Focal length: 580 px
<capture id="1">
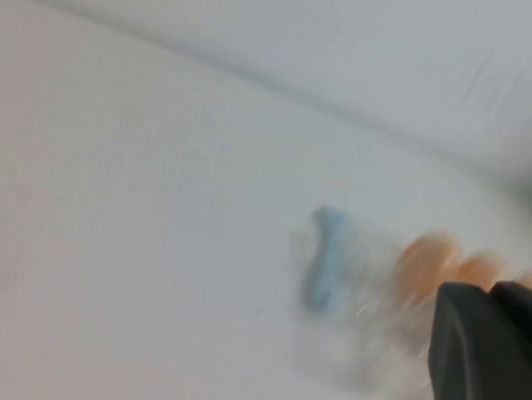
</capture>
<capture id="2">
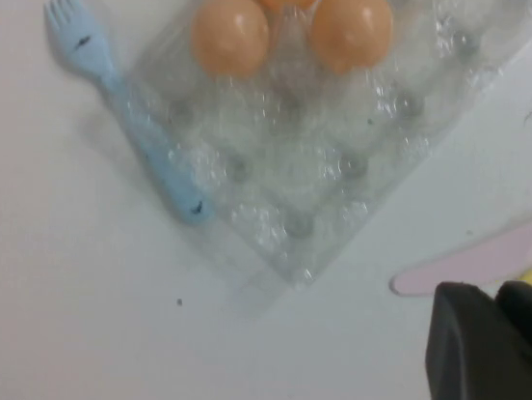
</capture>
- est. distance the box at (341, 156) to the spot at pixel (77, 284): 18.6 centimeters
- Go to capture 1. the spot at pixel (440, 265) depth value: 46.1 centimeters
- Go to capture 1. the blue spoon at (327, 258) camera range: 46.4 centimeters
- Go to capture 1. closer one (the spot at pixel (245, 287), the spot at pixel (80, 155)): the spot at pixel (245, 287)
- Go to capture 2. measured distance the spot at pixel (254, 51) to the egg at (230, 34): 1.7 centimeters
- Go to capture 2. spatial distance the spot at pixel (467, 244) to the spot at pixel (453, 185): 3.7 centimeters
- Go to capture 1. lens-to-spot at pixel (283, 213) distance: 50.0 centimeters
